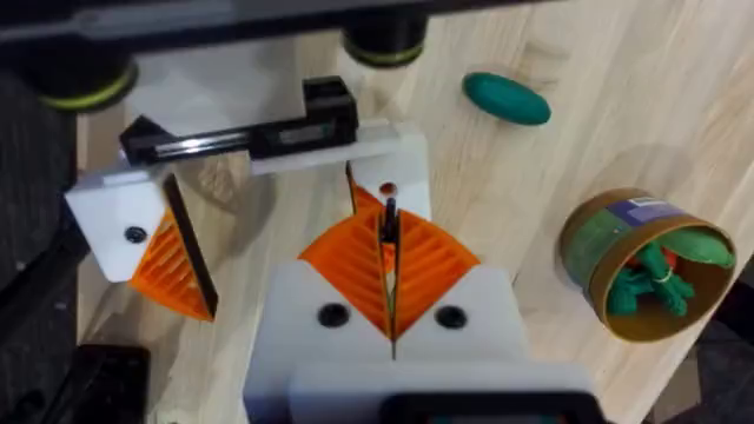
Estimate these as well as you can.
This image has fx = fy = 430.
Need to know how long the dark green vegetable is before moving on. Report lengths in cm. Tell me briefly.
Answer:
Roughly 8.9 cm.
Edge to edge, how wide is the dark green vegetable? Report lengths in cm. Tell me briefly.
Answer:
Around 3.4 cm across.
The bucket and the dark green vegetable: which one is nearer to the camera? Tell me briefly.
Answer:
The dark green vegetable, it seems.
